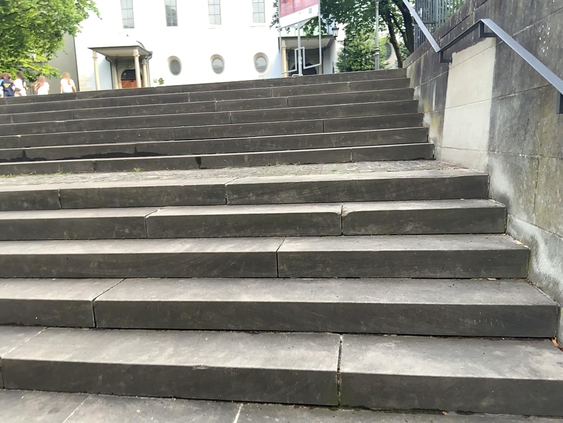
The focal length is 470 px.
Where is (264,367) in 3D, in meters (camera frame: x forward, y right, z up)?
(1.83, -0.05, -0.61)

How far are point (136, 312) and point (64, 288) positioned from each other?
486 millimetres

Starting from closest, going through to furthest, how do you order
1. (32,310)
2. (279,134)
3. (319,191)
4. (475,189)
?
(32,310) → (475,189) → (319,191) → (279,134)

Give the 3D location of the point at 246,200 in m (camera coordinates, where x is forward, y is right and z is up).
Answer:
(3.12, -0.20, 0.07)

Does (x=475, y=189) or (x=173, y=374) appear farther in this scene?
(x=475, y=189)

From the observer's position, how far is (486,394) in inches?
66.3

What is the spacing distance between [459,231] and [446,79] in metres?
1.75

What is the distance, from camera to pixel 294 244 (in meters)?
2.64

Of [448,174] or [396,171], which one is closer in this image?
[448,174]

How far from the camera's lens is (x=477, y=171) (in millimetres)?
2869

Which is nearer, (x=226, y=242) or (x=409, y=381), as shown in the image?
(x=409, y=381)

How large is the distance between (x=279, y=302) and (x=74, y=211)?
6.07 feet

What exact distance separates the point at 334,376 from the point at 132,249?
1.52 m

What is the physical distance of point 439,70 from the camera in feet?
13.2

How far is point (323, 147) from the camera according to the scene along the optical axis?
448cm

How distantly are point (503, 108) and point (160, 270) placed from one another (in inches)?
81.0

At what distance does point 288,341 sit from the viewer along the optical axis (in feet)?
6.70

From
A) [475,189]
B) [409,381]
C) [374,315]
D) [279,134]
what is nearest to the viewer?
[409,381]

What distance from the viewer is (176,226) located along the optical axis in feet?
9.73

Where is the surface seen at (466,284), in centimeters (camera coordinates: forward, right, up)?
(216, 87, -33)

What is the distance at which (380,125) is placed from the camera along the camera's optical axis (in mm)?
4730

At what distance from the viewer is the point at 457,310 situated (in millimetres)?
1980

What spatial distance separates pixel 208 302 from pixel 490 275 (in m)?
1.34
